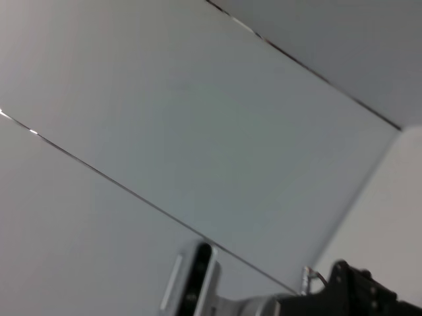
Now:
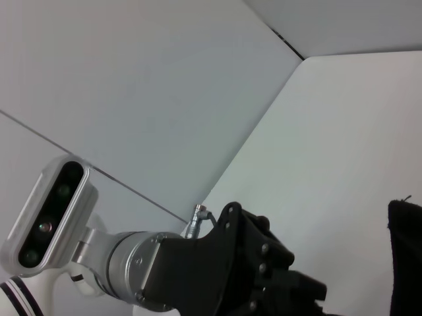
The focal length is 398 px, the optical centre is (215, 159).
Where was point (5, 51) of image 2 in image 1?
[140, 147]
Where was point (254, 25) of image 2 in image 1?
[347, 102]
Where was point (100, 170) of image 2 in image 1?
[214, 242]
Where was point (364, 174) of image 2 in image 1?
out of view
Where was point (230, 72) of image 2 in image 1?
[327, 146]
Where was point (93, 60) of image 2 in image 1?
[206, 147]
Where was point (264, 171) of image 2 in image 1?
[370, 237]
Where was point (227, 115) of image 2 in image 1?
[329, 186]
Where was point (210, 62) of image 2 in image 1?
[307, 139]
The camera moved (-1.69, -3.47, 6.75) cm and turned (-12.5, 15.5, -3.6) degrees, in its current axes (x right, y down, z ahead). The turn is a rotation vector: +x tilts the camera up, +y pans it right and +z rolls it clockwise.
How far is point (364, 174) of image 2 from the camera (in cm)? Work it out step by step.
Match in image 1: out of view, so can't triangulate
Depth by eye: about 49.5 cm
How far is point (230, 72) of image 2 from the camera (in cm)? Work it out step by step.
Match in image 1: (327, 146)
Lens distortion: small
With the camera's turn undone = (327, 146) rotated by (12.5, -15.5, 3.6) degrees = (221, 63)
Shift in x = 221 - 230 = -9 px, too small to triangulate
Depth by eye: about 76.6 cm
